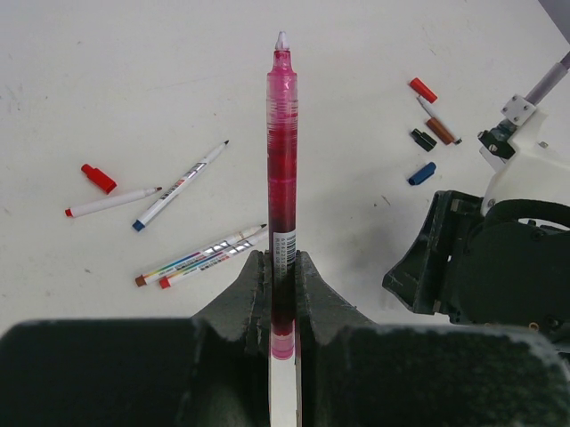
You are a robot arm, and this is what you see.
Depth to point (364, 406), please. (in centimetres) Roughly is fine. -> ~3 centimetres
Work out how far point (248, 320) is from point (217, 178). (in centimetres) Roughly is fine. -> ~31 centimetres
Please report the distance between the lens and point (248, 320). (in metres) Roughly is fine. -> ~0.08 metres
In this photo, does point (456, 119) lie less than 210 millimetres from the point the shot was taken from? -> no
